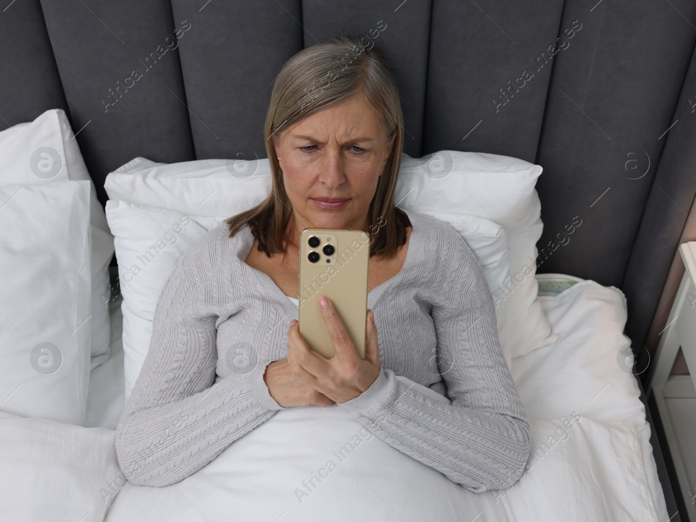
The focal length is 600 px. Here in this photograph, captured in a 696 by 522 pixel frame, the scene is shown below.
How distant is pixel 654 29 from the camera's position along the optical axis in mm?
1132

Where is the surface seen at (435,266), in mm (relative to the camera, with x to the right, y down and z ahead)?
(162, 10, 1112)

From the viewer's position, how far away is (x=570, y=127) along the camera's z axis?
1.27 m

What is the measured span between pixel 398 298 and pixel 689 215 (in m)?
0.69

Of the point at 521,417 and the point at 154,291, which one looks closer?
the point at 521,417

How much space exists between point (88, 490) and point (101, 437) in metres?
0.10

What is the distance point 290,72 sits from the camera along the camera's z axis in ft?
3.45

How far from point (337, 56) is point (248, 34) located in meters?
0.23

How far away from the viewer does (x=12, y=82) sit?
1.23 metres

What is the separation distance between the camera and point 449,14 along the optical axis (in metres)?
1.16

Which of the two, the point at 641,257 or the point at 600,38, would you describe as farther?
the point at 641,257

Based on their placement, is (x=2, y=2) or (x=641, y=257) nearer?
(x=2, y=2)

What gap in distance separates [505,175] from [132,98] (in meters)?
0.80

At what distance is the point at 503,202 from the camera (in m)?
1.24

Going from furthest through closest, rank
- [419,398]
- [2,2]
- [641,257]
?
[641,257], [2,2], [419,398]

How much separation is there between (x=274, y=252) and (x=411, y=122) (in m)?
0.40

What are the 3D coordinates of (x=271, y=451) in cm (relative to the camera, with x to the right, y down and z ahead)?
(-12, 30, 93)

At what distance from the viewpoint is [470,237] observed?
1.23 meters

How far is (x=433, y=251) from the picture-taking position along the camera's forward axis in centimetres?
112

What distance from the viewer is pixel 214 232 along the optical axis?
3.73ft

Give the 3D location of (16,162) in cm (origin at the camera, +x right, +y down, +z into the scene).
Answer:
(-70, -21, 125)

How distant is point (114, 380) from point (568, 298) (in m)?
1.06

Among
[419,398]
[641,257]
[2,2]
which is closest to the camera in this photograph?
[419,398]
